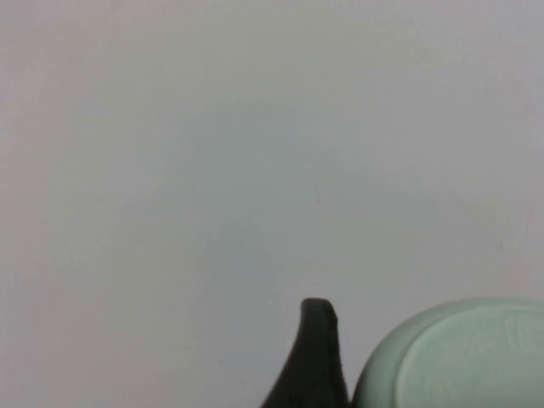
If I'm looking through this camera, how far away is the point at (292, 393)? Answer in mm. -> The camera is 78 mm from the point at (292, 393).
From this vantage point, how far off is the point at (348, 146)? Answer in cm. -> I'd estimate 29.5 cm.
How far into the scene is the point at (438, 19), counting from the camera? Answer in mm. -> Somewhere near 294 mm.
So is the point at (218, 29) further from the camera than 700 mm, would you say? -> nope
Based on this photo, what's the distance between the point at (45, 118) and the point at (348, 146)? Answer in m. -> Just about 0.175 m.
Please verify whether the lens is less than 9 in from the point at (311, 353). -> yep
